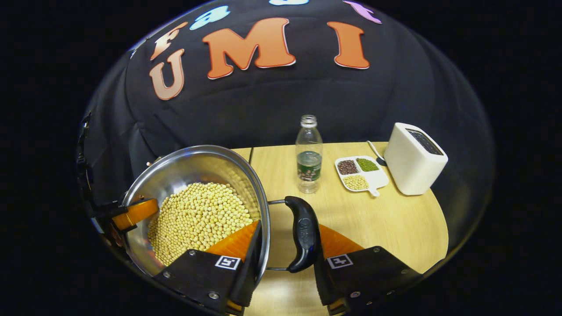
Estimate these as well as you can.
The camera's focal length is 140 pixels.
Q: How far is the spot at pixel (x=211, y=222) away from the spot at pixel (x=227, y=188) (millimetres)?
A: 65mm.
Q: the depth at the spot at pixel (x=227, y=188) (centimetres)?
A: 19.6cm.
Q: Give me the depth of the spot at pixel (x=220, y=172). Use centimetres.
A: 19.7cm.
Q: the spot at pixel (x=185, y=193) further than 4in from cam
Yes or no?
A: Yes.
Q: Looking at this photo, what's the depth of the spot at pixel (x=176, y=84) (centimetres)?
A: 38.4cm.
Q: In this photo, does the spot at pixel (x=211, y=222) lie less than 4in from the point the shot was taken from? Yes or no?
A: No.
